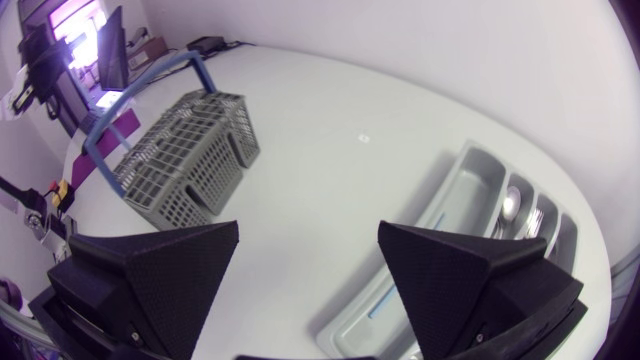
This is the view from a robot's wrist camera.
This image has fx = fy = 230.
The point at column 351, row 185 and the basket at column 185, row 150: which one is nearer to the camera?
the basket at column 185, row 150
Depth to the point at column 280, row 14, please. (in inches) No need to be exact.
26 inches
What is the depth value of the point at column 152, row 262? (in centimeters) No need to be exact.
4 centimeters
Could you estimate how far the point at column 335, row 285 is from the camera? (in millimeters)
246 millimeters
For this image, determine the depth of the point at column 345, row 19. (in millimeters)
534 millimeters
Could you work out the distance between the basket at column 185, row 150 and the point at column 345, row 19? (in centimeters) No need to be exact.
55 centimeters
